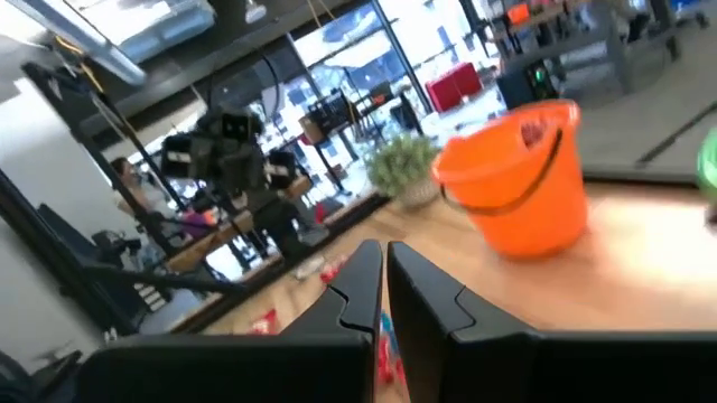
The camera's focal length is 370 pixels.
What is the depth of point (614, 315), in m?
0.30
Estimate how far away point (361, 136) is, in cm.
470.1
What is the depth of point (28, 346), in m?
2.37
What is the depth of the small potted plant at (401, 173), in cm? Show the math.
Real size ≈ 13.2 cm
Opposite edges: (401, 202), (403, 134)
Apparent size = √((403 − 401)² + (202 − 134)²) = 68 px
Distance from the camera = focal length × real size / apparent size = 370 × 13.2 / 68 = 71.8 cm
